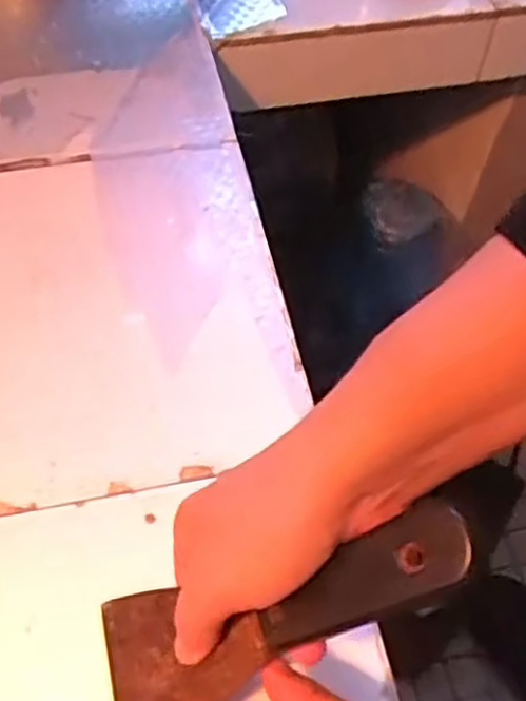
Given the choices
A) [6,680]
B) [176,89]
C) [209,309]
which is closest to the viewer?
[6,680]

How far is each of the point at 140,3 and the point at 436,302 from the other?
1.524ft

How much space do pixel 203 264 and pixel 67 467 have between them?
0.524ft

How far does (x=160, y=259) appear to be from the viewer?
0.505 meters

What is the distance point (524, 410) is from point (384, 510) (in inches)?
2.58

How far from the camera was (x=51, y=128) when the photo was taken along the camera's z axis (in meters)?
0.548

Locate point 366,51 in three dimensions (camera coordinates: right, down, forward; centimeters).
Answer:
(8.7, -25.2, 64.5)

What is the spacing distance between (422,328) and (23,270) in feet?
0.962

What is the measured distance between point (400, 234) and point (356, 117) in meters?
0.155

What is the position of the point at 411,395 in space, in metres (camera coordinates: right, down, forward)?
(0.055, 0.017, 0.287)

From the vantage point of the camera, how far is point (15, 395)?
0.447 meters

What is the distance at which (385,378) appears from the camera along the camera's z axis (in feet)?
0.966

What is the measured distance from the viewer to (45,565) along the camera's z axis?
39.7 centimetres

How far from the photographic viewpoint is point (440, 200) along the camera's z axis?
0.999m

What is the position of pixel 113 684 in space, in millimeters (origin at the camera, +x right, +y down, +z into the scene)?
(-71, 159, 368)

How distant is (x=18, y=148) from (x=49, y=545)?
0.286m

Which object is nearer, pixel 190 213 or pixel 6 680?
pixel 6 680

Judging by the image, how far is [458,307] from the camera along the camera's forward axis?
293 millimetres

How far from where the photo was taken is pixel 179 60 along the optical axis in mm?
607

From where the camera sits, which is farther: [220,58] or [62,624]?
[220,58]

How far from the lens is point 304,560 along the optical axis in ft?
0.981

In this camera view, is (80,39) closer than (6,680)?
No

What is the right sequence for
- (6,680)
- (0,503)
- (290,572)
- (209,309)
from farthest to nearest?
(209,309), (0,503), (6,680), (290,572)
